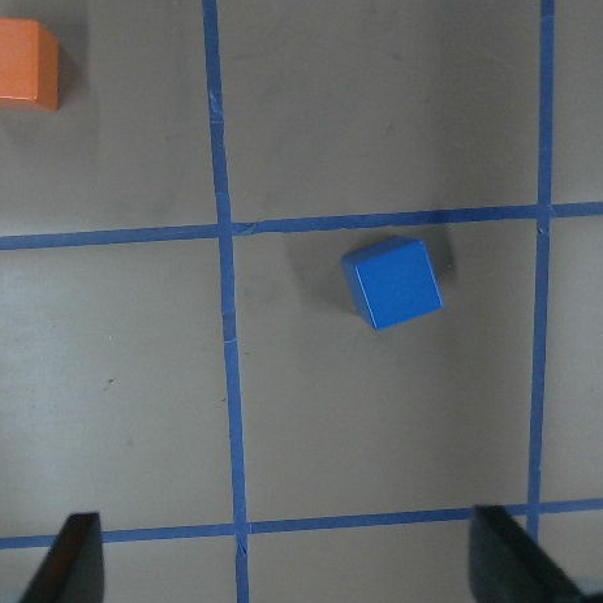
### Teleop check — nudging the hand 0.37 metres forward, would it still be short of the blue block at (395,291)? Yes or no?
no

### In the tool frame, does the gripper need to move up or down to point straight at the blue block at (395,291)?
up

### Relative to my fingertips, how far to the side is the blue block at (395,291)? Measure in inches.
right: 3.6 inches

